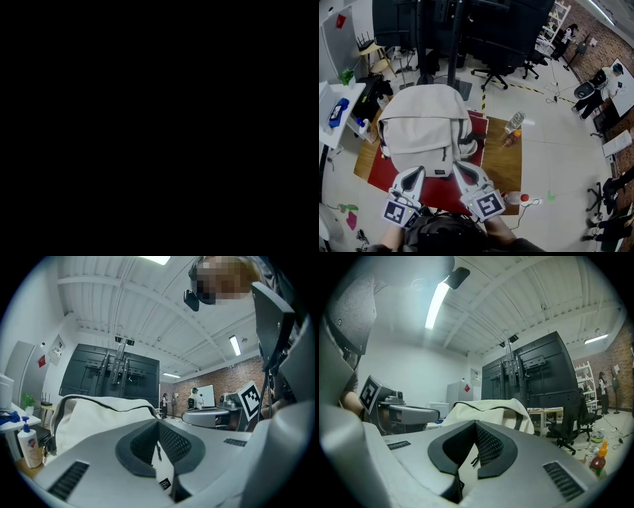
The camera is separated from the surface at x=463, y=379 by 2.0 meters.
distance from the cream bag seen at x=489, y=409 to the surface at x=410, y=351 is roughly 2.6 meters
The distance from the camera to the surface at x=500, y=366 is 0.8 meters.
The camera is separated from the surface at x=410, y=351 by 1.6 meters.
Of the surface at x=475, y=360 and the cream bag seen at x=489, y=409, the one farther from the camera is the surface at x=475, y=360.
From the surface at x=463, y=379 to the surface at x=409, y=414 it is 1.9 meters.
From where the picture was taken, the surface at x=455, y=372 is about 2.4 meters away.
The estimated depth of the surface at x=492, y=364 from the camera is 1.2 meters.
